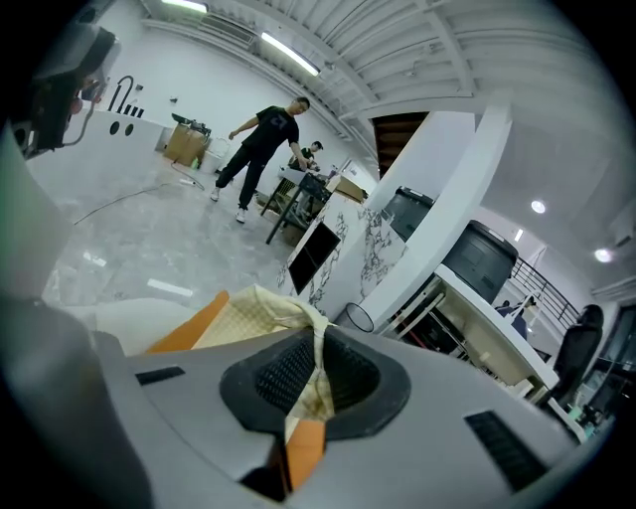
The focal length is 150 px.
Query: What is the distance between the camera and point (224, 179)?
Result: 5 ft
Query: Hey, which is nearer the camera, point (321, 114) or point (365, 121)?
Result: point (365, 121)
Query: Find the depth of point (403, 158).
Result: 5 ft
